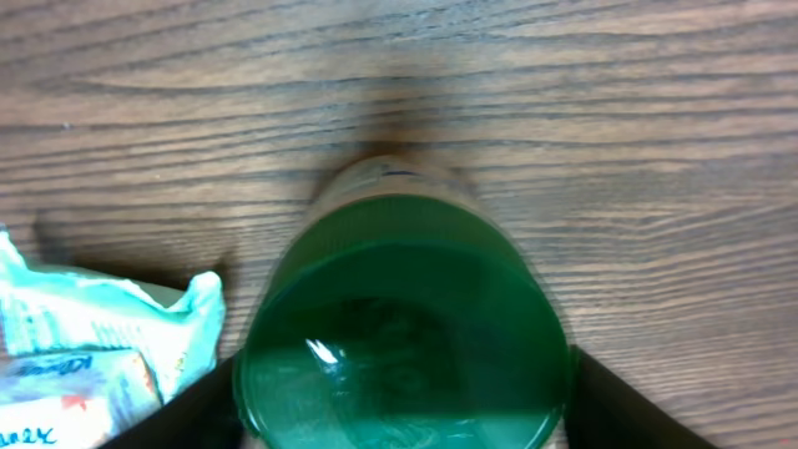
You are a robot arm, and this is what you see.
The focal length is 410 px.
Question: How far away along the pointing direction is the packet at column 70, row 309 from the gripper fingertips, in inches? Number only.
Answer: 1.4

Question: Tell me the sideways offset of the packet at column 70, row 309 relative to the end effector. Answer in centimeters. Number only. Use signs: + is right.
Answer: -10.9

